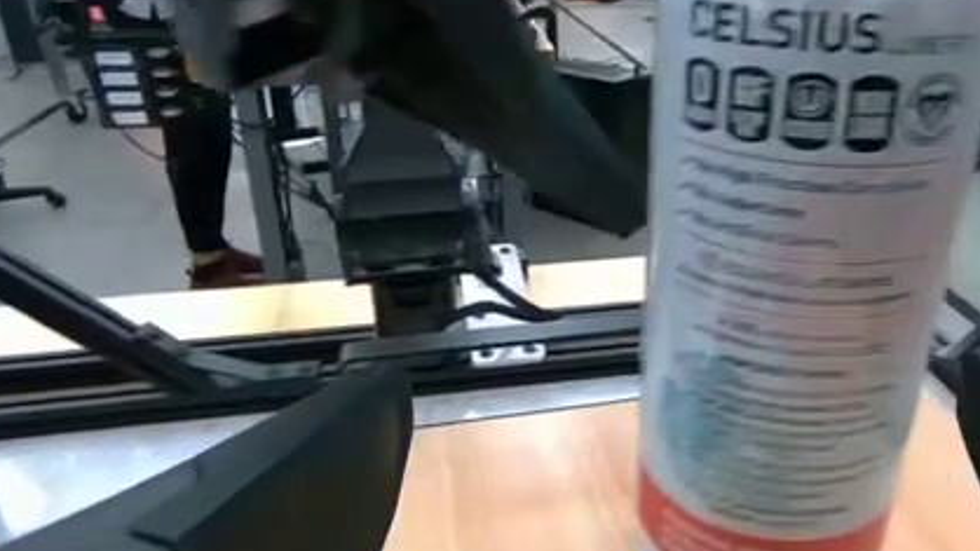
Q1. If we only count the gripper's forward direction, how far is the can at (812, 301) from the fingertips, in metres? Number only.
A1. 0.022

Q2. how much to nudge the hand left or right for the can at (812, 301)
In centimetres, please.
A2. right by 2.4

